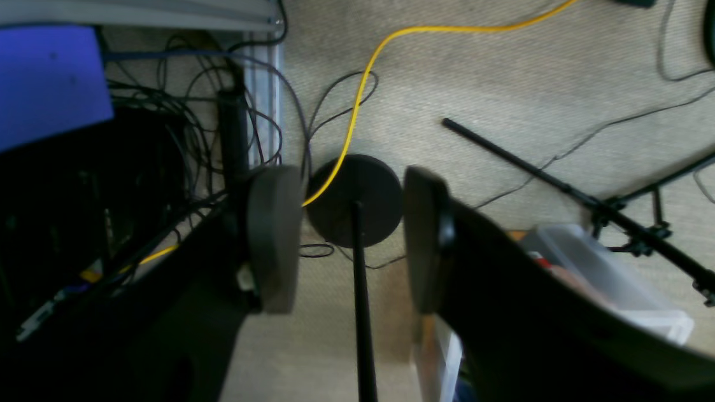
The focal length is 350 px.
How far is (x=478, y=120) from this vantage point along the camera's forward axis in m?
0.714

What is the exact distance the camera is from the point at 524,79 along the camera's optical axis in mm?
683

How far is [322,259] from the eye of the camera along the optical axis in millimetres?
850

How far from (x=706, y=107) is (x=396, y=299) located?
77.2 centimetres

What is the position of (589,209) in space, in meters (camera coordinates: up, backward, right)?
(-0.020, -0.790, 0.518)

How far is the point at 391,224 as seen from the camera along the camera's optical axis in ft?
2.584

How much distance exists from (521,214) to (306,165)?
498mm

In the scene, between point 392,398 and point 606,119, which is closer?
point 606,119

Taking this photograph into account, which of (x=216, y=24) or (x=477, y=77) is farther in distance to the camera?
(x=477, y=77)

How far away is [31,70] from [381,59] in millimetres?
598

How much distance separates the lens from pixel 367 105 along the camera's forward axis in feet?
2.277

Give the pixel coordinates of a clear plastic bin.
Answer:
(603,279)

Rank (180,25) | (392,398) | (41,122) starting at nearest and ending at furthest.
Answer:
1. (41,122)
2. (180,25)
3. (392,398)

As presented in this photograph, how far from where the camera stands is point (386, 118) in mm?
706

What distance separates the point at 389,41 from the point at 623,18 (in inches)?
16.70

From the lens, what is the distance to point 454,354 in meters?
0.642

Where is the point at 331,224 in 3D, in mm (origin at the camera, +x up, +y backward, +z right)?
(-53, -782, -60)

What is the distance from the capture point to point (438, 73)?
26.52 inches
